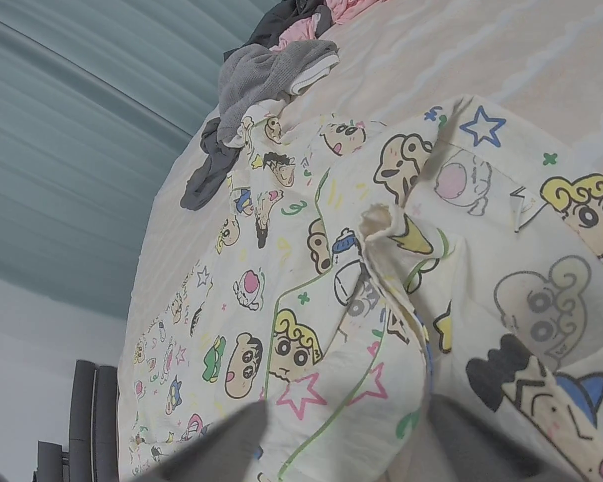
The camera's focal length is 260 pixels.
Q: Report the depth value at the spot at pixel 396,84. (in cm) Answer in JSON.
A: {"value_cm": 20.9}
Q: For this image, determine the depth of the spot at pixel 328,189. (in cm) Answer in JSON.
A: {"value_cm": 18.1}
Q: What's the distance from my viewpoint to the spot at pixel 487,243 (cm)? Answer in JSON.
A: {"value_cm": 9.7}
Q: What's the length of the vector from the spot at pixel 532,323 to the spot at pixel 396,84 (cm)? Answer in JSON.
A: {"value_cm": 22.4}
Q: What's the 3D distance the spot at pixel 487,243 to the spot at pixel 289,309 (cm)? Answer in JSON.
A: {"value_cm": 12.0}
